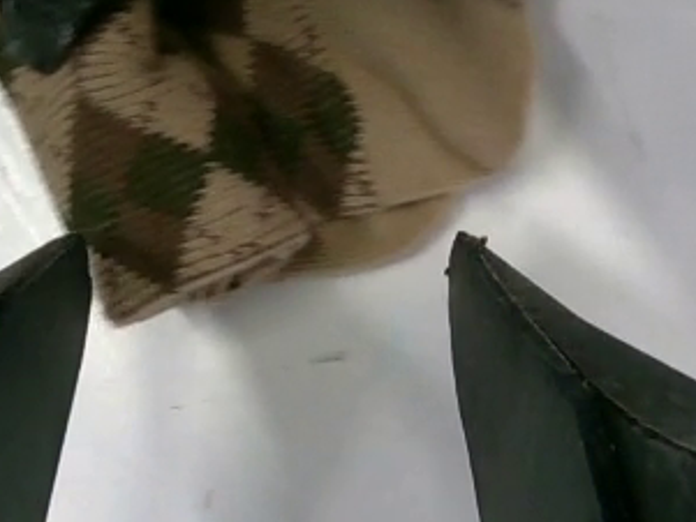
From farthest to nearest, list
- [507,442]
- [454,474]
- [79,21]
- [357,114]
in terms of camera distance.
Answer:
1. [454,474]
2. [357,114]
3. [79,21]
4. [507,442]

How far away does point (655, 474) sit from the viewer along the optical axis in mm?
67

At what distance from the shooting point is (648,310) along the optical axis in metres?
0.178

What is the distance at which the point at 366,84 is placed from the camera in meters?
0.165

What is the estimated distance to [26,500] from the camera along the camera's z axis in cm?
12.2

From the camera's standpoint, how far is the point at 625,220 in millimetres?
177

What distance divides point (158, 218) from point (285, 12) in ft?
0.151

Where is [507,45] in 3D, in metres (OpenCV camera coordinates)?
(0.030, -0.041, 0.170)

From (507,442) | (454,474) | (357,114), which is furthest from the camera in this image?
(454,474)

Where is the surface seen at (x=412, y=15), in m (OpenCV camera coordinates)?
(0.012, -0.046, 0.166)

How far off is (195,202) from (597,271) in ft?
0.260

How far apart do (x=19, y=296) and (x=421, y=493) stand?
0.100 meters

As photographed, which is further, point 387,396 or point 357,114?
point 387,396

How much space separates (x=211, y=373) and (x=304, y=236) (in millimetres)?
44

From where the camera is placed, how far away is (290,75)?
16.5cm

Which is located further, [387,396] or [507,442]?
[387,396]

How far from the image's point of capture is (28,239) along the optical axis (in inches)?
7.60

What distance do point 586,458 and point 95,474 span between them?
139 mm

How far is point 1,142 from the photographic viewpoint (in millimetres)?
192

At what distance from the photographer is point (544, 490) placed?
9.7 cm

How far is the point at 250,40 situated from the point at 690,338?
0.100 metres

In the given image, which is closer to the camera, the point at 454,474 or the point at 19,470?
the point at 19,470

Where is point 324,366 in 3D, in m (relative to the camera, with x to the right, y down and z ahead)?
(-0.005, 0.021, 0.187)
